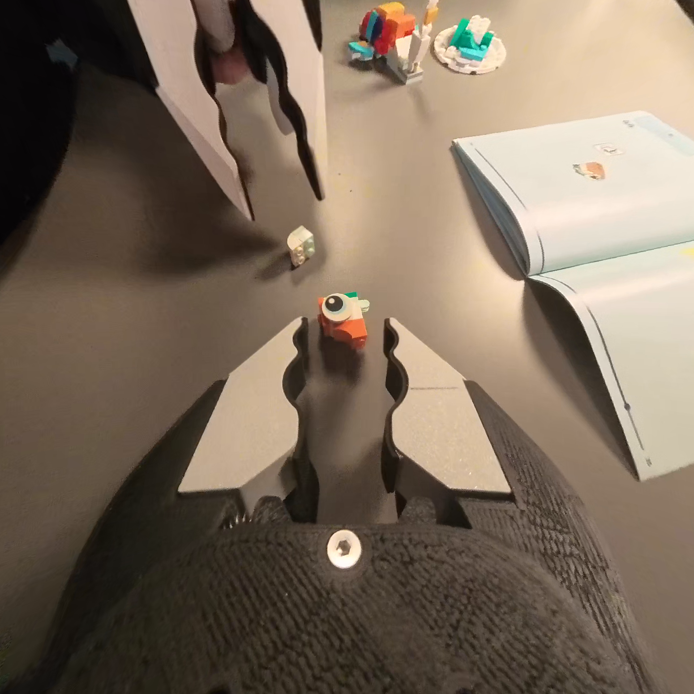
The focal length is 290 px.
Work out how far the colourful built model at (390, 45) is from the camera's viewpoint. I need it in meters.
0.240
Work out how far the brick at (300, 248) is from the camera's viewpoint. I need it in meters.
0.168
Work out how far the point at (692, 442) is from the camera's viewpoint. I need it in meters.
0.148
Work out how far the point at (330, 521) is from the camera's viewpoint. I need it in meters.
0.134
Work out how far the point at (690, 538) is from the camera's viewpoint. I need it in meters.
0.135
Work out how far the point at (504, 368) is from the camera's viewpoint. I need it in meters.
0.162
